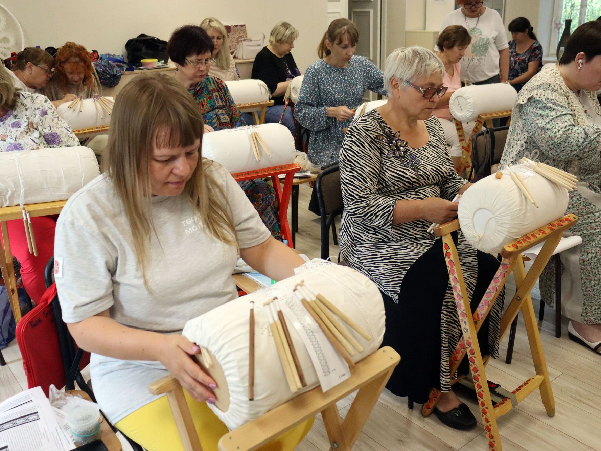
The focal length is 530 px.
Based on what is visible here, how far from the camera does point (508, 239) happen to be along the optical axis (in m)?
1.47

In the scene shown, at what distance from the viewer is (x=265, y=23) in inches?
252

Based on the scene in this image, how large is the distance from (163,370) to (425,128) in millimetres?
1376

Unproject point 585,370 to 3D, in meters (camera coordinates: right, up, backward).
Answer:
(1.16, -0.59, -2.17)

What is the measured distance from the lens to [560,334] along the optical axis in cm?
242

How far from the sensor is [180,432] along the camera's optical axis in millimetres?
1027

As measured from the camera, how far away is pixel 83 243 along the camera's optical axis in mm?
1115

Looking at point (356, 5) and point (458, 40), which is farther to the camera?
point (356, 5)

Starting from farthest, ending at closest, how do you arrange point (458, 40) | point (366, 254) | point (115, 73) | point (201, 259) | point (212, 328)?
point (115, 73) → point (458, 40) → point (366, 254) → point (201, 259) → point (212, 328)

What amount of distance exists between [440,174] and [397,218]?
1.05 feet

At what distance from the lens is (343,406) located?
6.64 feet

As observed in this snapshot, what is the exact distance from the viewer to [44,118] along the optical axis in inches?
101

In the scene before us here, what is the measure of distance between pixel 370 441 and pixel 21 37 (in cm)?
465

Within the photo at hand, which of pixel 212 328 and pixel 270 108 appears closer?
pixel 212 328

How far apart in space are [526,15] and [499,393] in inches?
264

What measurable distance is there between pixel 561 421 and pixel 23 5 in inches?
203

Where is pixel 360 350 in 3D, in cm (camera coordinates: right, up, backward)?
(11, -23, -99)

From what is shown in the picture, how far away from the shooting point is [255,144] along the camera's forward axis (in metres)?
2.45

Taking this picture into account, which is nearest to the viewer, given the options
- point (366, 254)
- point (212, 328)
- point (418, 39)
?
point (212, 328)

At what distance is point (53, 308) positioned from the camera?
1.38m

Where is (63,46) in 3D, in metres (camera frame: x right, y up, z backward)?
(-1.92, 1.45, -4.32)

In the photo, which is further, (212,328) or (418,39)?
(418,39)

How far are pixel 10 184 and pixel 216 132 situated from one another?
2.87 ft
